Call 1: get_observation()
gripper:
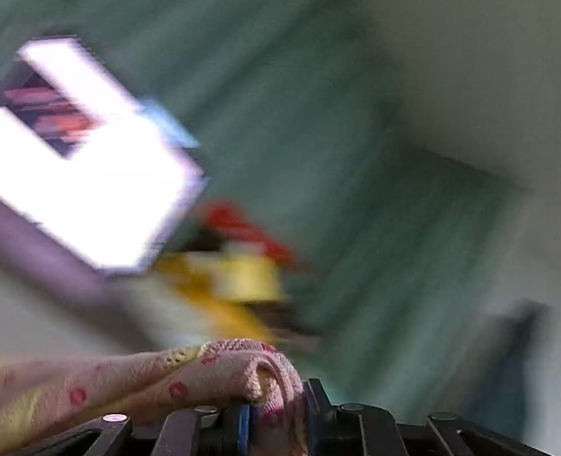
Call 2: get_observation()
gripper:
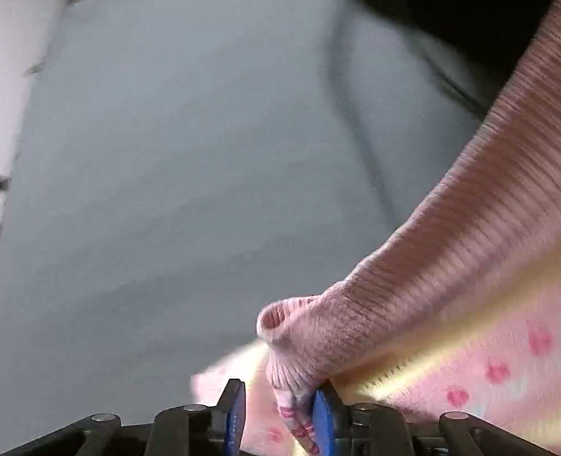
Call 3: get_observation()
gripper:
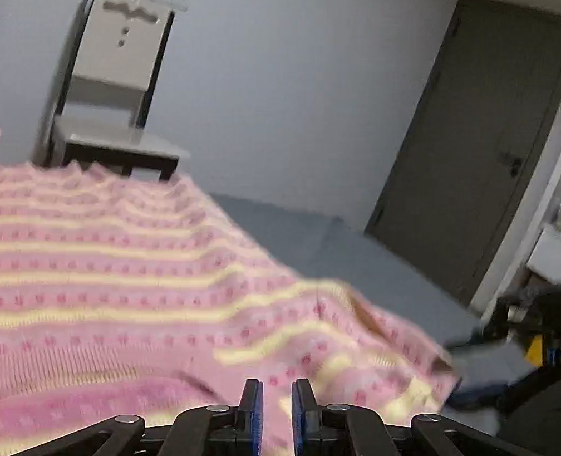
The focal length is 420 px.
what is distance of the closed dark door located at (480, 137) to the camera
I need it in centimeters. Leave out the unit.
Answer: 236.4
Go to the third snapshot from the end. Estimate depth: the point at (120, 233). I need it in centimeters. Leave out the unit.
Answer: 51.6
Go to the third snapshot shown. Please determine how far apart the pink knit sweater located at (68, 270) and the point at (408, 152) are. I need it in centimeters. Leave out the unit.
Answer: 267.4
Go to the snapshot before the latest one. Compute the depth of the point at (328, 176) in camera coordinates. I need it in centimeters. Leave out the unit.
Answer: 27.4
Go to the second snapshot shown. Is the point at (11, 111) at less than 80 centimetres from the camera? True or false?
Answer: False.
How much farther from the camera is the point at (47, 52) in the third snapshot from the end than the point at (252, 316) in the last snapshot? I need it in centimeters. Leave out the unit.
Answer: 9.2
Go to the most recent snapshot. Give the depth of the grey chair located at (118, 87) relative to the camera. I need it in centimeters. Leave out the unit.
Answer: 146.5
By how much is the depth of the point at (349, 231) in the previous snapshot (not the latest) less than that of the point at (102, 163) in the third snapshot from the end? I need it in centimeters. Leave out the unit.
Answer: 23.5
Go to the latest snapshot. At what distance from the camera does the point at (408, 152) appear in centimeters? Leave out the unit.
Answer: 271.0
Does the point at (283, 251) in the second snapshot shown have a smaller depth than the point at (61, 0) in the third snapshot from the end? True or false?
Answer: True.
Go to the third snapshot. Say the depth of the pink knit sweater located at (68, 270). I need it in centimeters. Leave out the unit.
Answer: 29.9
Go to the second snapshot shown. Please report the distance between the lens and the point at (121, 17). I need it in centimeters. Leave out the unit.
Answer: 52.2
